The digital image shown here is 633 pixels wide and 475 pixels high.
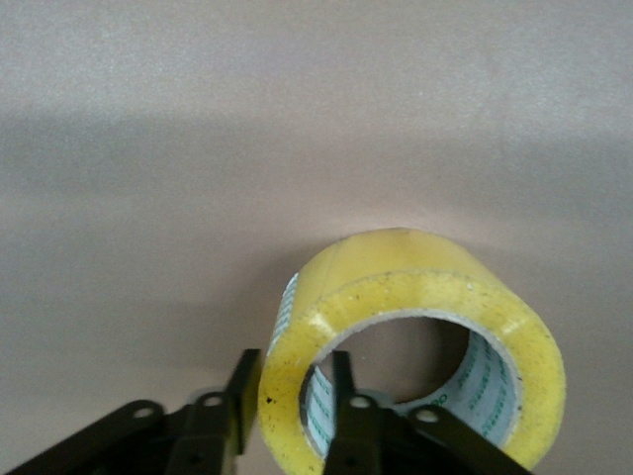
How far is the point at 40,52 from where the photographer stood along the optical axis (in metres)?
0.145

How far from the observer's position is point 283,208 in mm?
161

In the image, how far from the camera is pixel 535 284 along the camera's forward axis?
169 millimetres

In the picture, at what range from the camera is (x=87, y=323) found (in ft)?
0.590

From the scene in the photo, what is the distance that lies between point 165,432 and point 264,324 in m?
0.072

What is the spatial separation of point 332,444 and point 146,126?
0.134 meters

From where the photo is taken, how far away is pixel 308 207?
0.528ft

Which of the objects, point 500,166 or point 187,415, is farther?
point 500,166

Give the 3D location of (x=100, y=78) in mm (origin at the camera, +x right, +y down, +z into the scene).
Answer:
(-85, -63, 148)

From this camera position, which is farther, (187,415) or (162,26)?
(162,26)

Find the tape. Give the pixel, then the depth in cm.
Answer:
(415,297), 12.1 cm

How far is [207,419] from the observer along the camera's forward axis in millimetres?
109

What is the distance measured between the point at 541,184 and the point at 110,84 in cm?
17.7

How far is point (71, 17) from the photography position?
0.465 ft

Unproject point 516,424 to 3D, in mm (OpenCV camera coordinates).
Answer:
(70, 65, 135)

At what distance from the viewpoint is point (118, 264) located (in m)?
0.171

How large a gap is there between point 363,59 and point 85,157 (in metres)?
0.119

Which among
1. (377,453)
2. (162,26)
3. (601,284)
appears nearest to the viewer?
(377,453)
